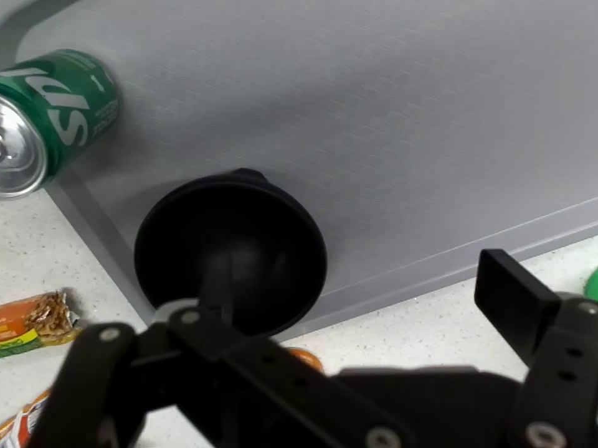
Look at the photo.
**Question:** does the spot at <44, 372> sit closer to the lens than the spot at <43, 106> does
(yes/no)
**Answer:** No.

**Question:** closest to cam between the spot at <212, 183> and the spot at <139, 109>?
**Answer:** The spot at <212, 183>.

**Question:** How far off is the spot at <177, 153> from whoever took this picture?
**Answer:** 31.4 cm.

**Question:** Please report the distance between the lens and the spot at <592, 27>.
**Answer:** 28.8 cm.

**Question:** Where along the depth axis is the spot at <104, 96>, counting from the camera?
**Answer:** 26.3 cm.

**Question:** How much distance lies between the spot at <44, 372> and the spot at <592, 27>, point to point?
**Answer:** 50.4 cm.

